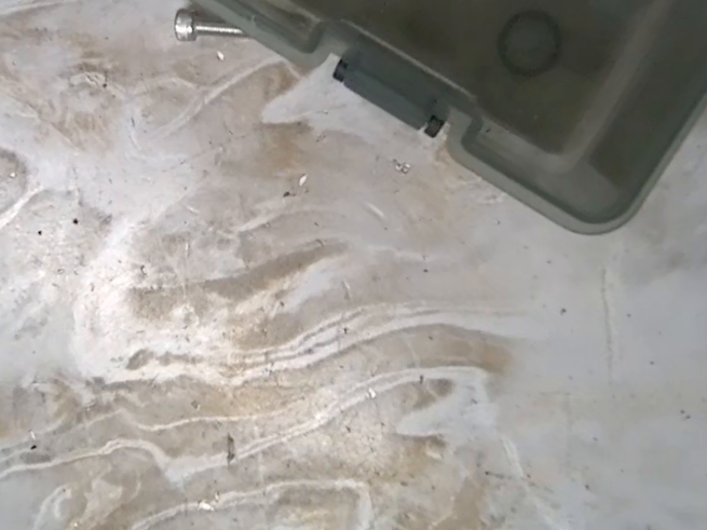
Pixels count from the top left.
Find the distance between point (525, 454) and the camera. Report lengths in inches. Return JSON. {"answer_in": 8.7}
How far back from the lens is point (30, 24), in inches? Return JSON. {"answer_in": 7.9}
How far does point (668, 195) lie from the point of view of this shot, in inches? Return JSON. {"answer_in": 7.8}
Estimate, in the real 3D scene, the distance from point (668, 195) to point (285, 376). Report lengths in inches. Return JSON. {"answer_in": 4.5}
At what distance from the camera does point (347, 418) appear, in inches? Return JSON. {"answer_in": 8.8}
